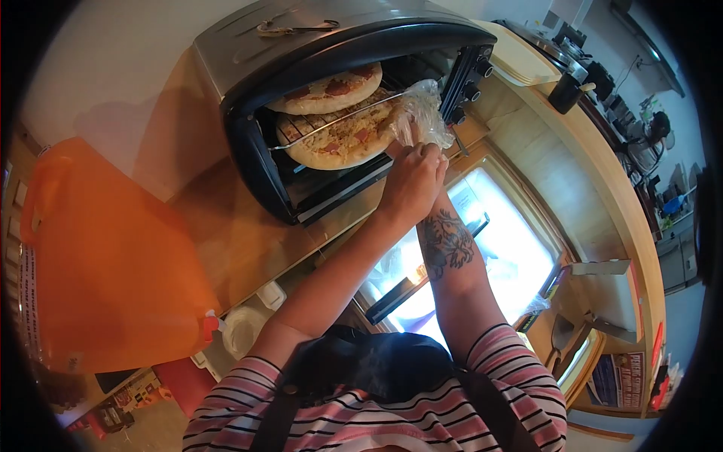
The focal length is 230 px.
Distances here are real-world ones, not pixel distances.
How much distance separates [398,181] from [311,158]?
0.15 meters

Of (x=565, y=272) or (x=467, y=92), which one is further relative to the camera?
(x=565, y=272)

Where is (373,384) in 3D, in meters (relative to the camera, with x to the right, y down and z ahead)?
(0.015, 0.160, 0.197)

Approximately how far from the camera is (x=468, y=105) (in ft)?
2.02

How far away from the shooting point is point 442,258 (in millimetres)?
295

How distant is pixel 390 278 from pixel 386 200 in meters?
0.36

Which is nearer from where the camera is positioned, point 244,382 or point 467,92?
point 244,382

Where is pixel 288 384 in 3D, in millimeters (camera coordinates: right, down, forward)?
(-72, 162, 190)

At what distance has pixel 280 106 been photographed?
303mm

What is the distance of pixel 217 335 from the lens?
592mm

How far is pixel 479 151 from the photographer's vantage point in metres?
0.64

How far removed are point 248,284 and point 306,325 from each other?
0.21 m

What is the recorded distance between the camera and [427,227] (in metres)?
0.31

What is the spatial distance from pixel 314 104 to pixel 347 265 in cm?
23.1

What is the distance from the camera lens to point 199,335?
11.97 inches

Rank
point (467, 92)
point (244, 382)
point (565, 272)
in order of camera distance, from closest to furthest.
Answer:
point (244, 382) < point (467, 92) < point (565, 272)

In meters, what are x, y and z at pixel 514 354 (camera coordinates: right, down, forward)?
(0.161, 0.131, 0.173)

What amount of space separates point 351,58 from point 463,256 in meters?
0.27

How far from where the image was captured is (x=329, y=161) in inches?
13.44

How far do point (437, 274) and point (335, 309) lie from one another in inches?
5.69

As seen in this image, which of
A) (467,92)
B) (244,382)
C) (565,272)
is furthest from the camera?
(565,272)

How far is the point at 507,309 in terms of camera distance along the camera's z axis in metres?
0.69
